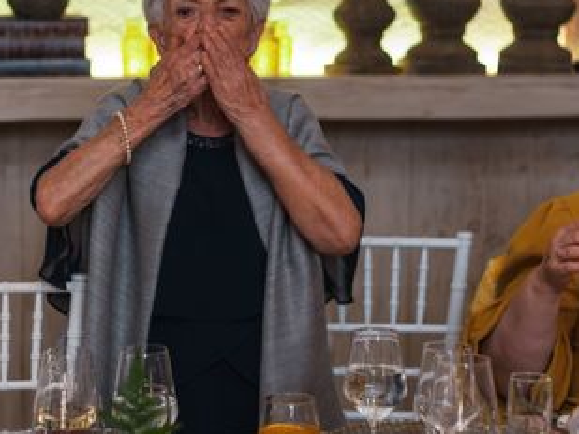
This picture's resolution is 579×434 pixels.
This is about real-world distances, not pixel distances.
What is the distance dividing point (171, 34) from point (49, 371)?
108cm

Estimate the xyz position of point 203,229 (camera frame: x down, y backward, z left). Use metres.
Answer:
(0.02, -2.72, 0.13)

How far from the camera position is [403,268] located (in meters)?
3.92

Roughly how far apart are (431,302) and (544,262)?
1.49m

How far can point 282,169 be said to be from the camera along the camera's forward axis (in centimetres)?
265

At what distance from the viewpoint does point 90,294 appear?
8.82 ft

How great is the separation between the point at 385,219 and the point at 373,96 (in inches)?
14.0

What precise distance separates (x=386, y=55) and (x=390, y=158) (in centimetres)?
26

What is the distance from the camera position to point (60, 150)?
8.98 feet

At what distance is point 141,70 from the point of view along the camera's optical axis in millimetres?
3644

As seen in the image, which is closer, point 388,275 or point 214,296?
point 214,296

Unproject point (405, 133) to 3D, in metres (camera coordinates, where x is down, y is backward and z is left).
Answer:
(-0.18, -3.90, -0.25)

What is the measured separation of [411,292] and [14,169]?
92 centimetres

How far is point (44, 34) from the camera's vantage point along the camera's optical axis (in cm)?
356

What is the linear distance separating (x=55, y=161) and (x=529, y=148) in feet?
5.09

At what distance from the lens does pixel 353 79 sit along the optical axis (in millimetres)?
3653

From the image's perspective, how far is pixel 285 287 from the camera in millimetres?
2679

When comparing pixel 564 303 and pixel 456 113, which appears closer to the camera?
pixel 564 303

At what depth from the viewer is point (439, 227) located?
395cm

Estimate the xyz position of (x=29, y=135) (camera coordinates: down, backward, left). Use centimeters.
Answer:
(-17, -370, 54)

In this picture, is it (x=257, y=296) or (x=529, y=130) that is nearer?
(x=257, y=296)
